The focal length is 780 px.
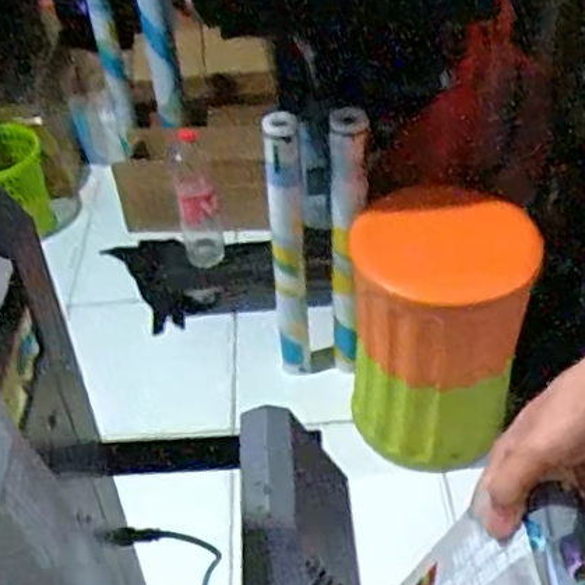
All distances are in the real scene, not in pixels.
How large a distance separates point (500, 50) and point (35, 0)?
1183mm

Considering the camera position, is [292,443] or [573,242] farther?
[573,242]

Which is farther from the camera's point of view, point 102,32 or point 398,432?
point 102,32

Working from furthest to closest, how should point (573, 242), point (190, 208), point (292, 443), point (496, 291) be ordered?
1. point (190, 208)
2. point (573, 242)
3. point (496, 291)
4. point (292, 443)

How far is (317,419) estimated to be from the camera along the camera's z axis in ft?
4.992

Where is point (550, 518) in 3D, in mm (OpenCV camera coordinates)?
(154, 135, 465)

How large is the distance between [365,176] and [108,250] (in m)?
0.718

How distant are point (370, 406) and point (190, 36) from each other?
93.7 cm

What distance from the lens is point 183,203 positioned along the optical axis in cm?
162.8

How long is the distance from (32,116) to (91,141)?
5.39 inches

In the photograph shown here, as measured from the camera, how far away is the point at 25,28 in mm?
1904

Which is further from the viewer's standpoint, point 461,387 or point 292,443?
point 461,387

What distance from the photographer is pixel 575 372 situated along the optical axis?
47.6cm

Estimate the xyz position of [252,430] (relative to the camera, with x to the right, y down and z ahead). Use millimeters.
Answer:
(-32, 111, 626)

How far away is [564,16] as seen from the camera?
1150 mm

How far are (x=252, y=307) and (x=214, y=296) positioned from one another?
0.282 feet

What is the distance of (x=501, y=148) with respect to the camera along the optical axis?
1320 mm

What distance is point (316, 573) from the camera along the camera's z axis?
57.0 cm

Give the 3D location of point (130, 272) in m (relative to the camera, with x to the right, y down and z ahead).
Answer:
(-0.352, -0.043, 1.694)

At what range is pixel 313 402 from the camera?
1.586 m

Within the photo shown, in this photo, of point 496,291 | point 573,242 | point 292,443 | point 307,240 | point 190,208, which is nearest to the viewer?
point 292,443

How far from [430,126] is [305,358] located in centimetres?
52.5

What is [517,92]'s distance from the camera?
1234mm
